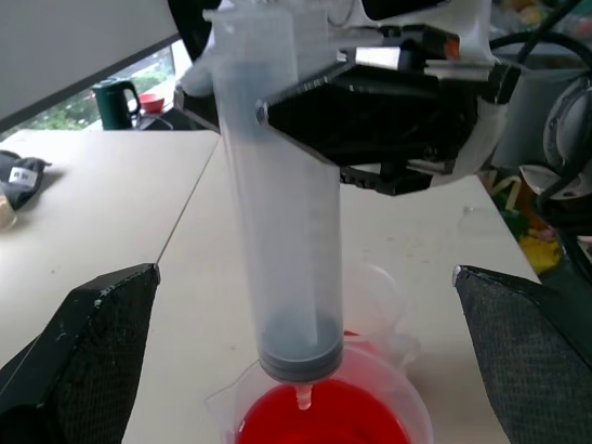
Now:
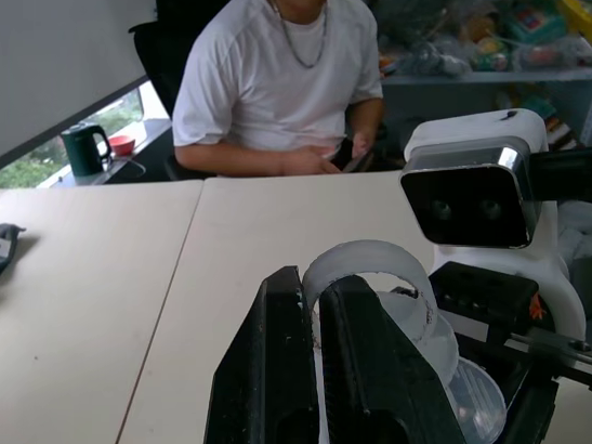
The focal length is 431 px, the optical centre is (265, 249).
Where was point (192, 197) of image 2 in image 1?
[207, 147]
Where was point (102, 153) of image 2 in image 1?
[132, 109]
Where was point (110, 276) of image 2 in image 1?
[125, 209]
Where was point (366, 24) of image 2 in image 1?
out of view
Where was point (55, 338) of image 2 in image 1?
[71, 256]
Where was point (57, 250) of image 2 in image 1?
[79, 184]
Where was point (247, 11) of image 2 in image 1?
out of view
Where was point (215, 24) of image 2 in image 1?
out of view
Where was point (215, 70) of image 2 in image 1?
hidden
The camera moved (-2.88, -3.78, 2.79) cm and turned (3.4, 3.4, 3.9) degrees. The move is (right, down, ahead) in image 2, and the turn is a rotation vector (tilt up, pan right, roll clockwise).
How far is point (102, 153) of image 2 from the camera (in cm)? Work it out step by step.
Same point in image 1: (132, 109)
Lens distortion: small
Without the rotation = (132, 109) rotated by (-3.4, -3.4, -3.9) degrees = (97, 144)
Shift in y = 144 - 153 = -9 px, too small to triangulate
Estimated depth: about 153.0 cm
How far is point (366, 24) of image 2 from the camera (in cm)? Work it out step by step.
Same point in image 1: out of view, so can't triangulate
Estimated depth: about 104.3 cm
